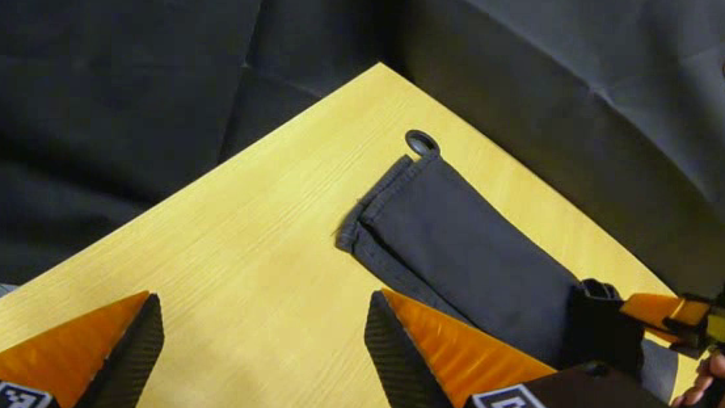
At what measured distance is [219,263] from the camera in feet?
1.037

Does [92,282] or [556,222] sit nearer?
[92,282]

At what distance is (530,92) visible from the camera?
1.845 feet

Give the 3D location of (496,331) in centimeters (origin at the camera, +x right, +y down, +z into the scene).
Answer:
(13.7, 14.6, 39.0)

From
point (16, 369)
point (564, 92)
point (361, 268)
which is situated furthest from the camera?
point (564, 92)

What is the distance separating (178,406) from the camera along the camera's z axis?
230mm

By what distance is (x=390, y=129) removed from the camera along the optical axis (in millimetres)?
550

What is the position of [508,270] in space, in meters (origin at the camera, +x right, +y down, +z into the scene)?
(0.167, 0.090, 0.455)

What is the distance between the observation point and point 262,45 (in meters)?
0.684

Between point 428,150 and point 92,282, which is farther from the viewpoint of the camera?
point 428,150

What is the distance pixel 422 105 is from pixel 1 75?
2.266 feet

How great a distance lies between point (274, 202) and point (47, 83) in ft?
1.630

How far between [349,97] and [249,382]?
430 millimetres

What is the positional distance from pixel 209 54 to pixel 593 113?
2.067 ft

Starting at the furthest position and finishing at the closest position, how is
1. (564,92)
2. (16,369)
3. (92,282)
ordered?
(564,92)
(92,282)
(16,369)

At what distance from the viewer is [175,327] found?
0.264 meters

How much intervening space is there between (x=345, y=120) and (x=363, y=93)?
0.289 ft

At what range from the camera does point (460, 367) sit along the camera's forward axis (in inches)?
4.26

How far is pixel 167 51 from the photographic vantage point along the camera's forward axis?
0.596m

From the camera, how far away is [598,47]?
1.561 feet

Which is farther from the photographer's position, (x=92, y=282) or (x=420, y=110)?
(x=420, y=110)

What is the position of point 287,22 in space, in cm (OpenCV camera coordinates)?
(-12.1, -35.4, 65.3)

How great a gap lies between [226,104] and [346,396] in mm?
644
